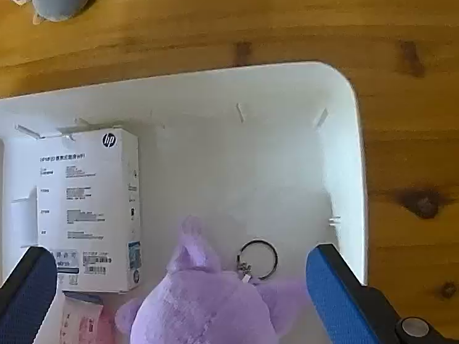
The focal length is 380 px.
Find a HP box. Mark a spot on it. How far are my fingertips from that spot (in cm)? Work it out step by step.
Where the fingertips would meet: at (187, 251), depth ≈ 12.9 cm
HP box: at (87, 207), depth ≈ 25.5 cm
Forward = object depth - fingertip depth = 25.5 - 12.9 = 12.6 cm
Right of the fingertips ≈ -6.7 cm
Down from the fingertips ≈ 0.6 cm
Total distance = sqrt(forward^2 + right^2 + down^2) = sqrt(12.6^2 + (-6.7)^2 + 0.6^2) = 14.3 cm
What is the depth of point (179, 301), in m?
0.195
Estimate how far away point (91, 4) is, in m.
0.328
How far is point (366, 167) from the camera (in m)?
0.245
